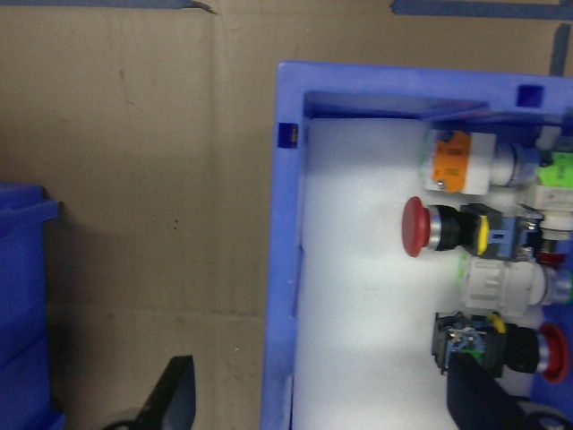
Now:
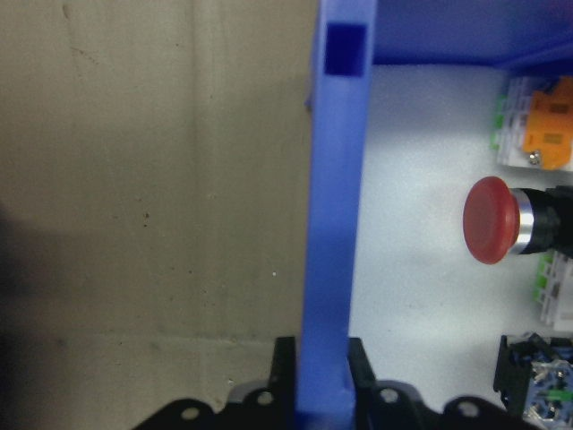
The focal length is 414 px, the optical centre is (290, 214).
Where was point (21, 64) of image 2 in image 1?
[89, 112]
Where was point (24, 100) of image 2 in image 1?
[90, 137]
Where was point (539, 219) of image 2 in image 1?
[445, 226]
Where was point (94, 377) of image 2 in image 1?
[134, 343]
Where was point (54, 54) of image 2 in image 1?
[112, 105]
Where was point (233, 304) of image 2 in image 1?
[239, 288]
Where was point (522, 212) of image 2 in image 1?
[432, 221]
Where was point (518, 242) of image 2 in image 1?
[431, 241]
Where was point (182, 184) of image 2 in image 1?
[202, 199]
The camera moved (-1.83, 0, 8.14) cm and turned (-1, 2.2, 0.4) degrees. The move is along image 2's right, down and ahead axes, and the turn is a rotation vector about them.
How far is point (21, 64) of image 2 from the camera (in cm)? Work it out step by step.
In image 1: (89, 112)
Lens distortion: small
Corrected for the turn = (89, 112) rotated by (1, -2.2, -0.4) degrees = (67, 104)
Parallax in x = 67 - 21 = 46 px
Pixels from centre = 67 - 290 = -223 px
Depth = (focal length × move right - pixels from centre × move ahead) / parallax = (414 × (-1.83) - (-223) × 8.14) / 46 = (-757.62 - (-1815.22)) / 46 = 1057.6 / 46 = 23.0 cm
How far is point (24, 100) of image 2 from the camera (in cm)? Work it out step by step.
In image 1: (90, 137)
Lens distortion: small
Corrected for the turn = (90, 137) rotated by (1, -2.2, -0.4) degrees = (69, 129)
Parallax in x = 69 - 24 = 45 px
Pixels from centre = 69 - 290 = -221 px
Depth = (focal length × move right - pixels from centre × move ahead) / parallax = (414 × (-1.83) - (-221) × 8.14) / 45 = (-757.62 - (-1798.94)) / 45 = 1041.32 / 45 = 23.1 cm
